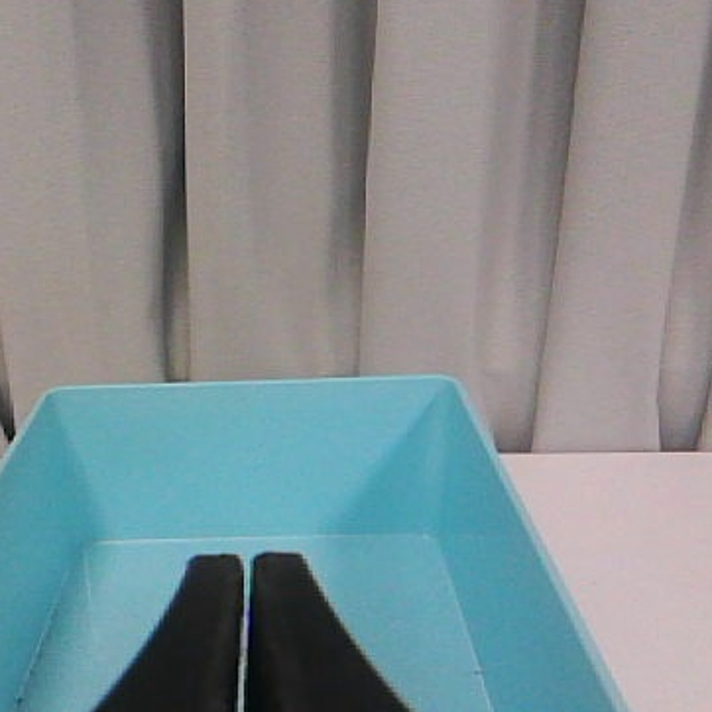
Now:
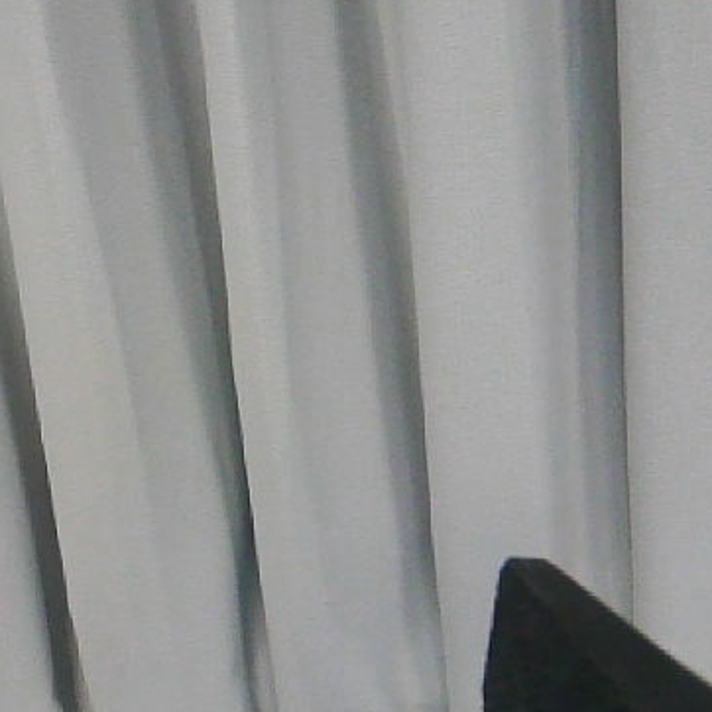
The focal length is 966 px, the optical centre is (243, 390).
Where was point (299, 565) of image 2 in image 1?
[227, 190]
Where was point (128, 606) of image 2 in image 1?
[46, 224]
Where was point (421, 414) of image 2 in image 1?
[370, 39]
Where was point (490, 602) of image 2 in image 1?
[415, 252]
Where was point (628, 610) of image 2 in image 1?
[548, 282]
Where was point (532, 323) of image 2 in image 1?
out of view
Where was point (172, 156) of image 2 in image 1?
out of view
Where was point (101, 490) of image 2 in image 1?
[25, 83]
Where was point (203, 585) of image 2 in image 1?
[126, 210]
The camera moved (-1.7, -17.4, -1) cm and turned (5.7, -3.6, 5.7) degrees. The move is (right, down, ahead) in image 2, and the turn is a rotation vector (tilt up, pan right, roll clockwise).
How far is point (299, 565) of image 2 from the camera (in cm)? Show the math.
Match in image 1: (227, 190)
Lens distortion: small
Corrected for the turn = (227, 190) rotated by (-5.7, 3.6, -5.7) degrees = (273, 288)
Parallax in y = 288 - 565 = -277 px
Pixels from centre = 288 - 390 = -102 px
Depth = (focal length · move down - pixels from centre · move ahead) / parallax = (966 · (-17.4) - (-102) · (-1)) / (-277) = (-16808.4 - 102) / (-277) = -16910.4 / (-277) = 61.0 cm
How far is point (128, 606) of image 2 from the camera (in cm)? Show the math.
Match in image 1: (46, 224)
Lens distortion: small
Corrected for the turn = (46, 224) rotated by (-5.7, 3.6, -5.7) degrees = (100, 340)
Parallax in y = 340 - 606 = -266 px
Pixels from centre = 340 - 390 = -50 px
Depth = (focal length · move down - pixels from centre · move ahead) / parallax = (966 · (-17.4) - (-50) · (-1)) / (-266) = (-16808.4 - 50) / (-266) = -16858.4 / (-266) = 63.4 cm
